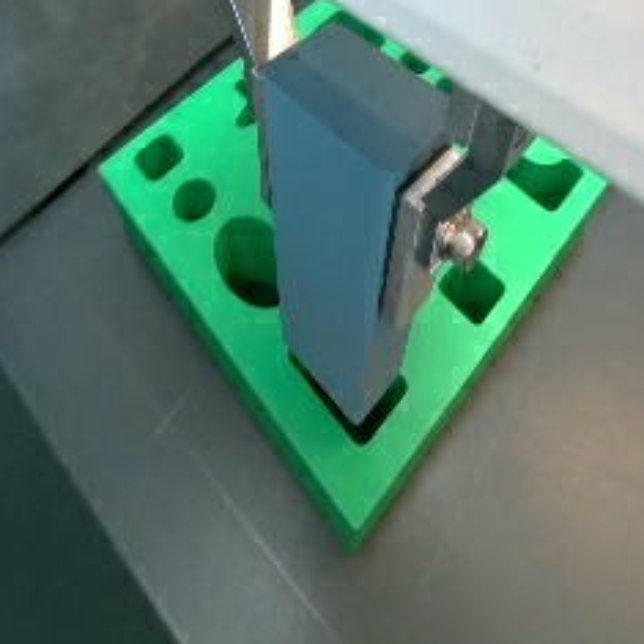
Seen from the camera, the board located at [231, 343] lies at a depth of 217 mm.
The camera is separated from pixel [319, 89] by 118 mm.
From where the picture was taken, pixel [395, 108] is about 114 mm away.
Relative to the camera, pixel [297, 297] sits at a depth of 166 mm.
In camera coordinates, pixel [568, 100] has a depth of 65 mm.
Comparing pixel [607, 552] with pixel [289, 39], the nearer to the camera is pixel [289, 39].
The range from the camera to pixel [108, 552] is 217 mm.
